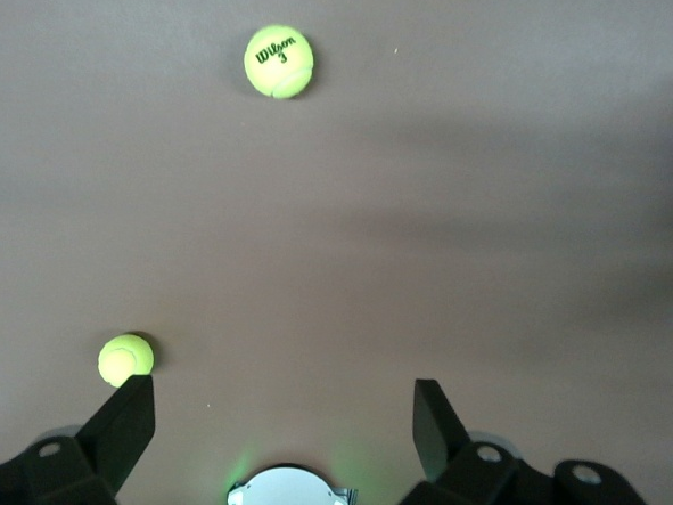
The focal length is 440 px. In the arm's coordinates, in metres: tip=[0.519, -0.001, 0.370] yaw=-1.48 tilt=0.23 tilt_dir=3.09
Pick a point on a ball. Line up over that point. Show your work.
Ball: pixel (279, 57)
Spot straight below the gripper: (313, 190)
Gap right in the image ~ -0.028 m
Gap up in the image ~ 0.143 m
Image right, in the arm's axes = (cos(yaw), sin(yaw)) = (cos(-1.48), sin(-1.48)) = (0.091, -0.996)
Image up, in the arm's axes = (-sin(yaw), cos(yaw)) = (0.996, 0.091)
Move = gap right * image right + gap up * image up = -0.028 * (0.091, -0.996) + 0.143 * (0.996, 0.091) = (0.140, 0.041) m
Goal = tip + move = (0.519, -0.001) + (0.140, 0.041) = (0.659, 0.040) m
Distance to move = sqrt(0.140**2 + 0.041**2) = 0.146 m
Already lined up (within 0.02 m)? 0.146 >= 0.02, so no
